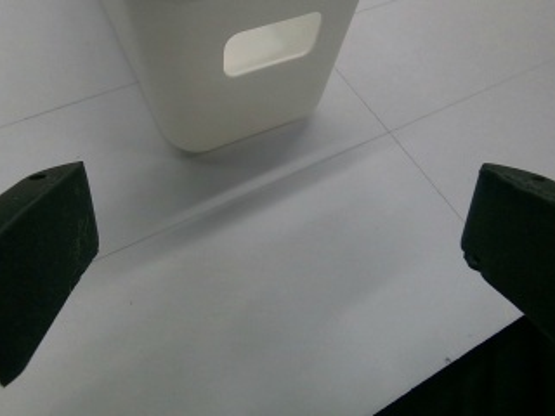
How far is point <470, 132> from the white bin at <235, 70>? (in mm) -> 145
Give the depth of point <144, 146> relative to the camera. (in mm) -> 189
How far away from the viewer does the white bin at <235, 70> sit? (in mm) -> 146
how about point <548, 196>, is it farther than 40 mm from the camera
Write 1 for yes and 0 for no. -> 1
